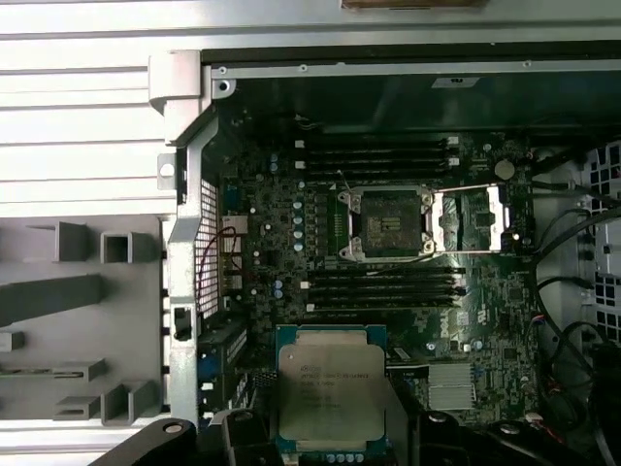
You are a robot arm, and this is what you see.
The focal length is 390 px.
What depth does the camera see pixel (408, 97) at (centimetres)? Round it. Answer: 29
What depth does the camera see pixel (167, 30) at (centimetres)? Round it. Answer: 41
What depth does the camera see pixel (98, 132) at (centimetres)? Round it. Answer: 41
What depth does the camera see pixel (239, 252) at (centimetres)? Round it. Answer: 36
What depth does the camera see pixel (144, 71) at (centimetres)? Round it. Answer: 41
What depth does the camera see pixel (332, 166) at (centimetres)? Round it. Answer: 38
